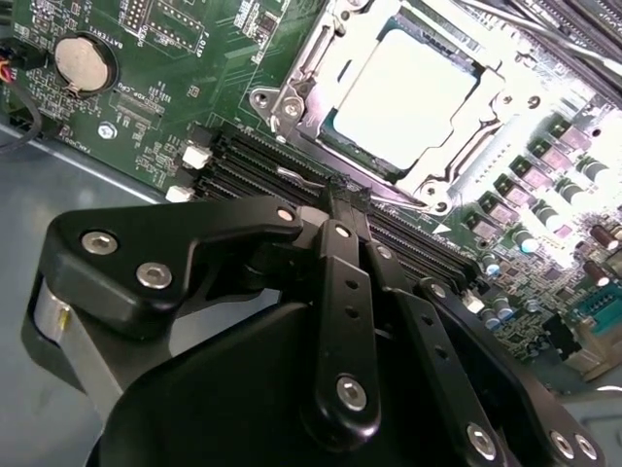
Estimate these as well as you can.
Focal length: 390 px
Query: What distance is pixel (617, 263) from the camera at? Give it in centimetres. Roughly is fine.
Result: ~19 cm
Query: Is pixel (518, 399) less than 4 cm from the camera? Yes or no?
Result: No
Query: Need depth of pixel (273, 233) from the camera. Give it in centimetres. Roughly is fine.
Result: ~11 cm
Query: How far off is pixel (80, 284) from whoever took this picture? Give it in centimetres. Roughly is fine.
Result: ~7 cm
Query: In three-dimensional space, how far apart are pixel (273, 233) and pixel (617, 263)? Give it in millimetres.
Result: ~183 mm
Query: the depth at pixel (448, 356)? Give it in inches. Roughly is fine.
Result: ~3 in
